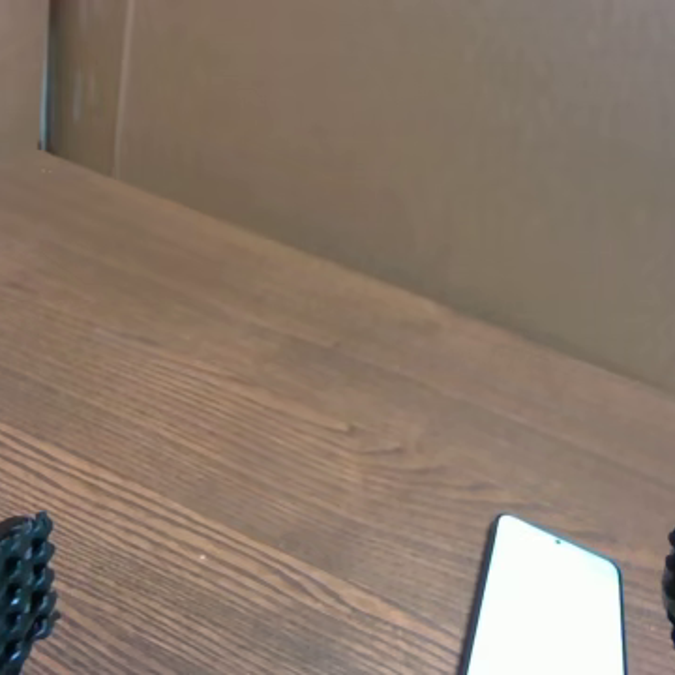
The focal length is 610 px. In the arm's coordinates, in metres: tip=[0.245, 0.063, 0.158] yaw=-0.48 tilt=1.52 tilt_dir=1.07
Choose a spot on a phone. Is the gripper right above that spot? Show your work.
Phone: at (546, 630)
Going straight down, the gripper lands: below the image
Gap right in the image: about 0.151 m
Gap up in the image: about 0.121 m
Image right, in the arm's axes = (cos(yaw), sin(yaw)) = (cos(-0.48), sin(-0.48)) = (0.887, -0.462)
Image up, in the arm's axes = (-sin(yaw), cos(yaw)) = (0.462, 0.887)
Move = gap right * image right + gap up * image up = 0.151 * (0.887, -0.462) + 0.121 * (0.462, 0.887) = (0.190, 0.038) m
New position = tip + move = (0.245, 0.063) + (0.190, 0.038) = (0.435, 0.101) m
Length of the move = sqrt(0.190^2 + 0.038^2) = 0.194 m
Lined up (within 0.02 m)? 0.194 >= 0.02, so no
